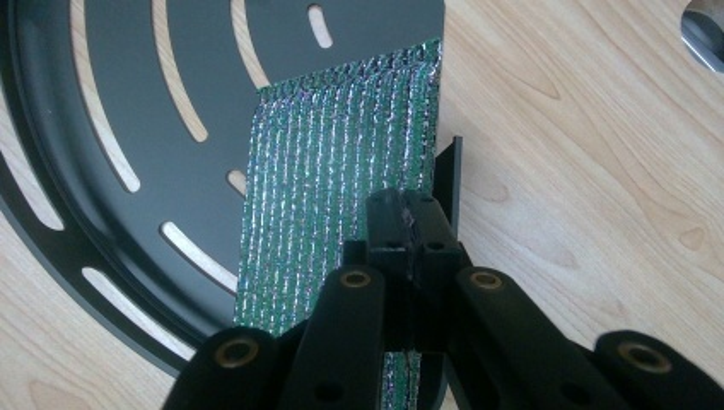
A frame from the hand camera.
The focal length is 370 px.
the black slotted tray at <128, 94> camera distance: 0.19 metres
measured depth of the foil pouch at <342, 163>: 0.14 metres
camera depth of pixel <579, 183>: 0.20 metres
pixel <607, 299> depth from viewpoint: 0.19 metres
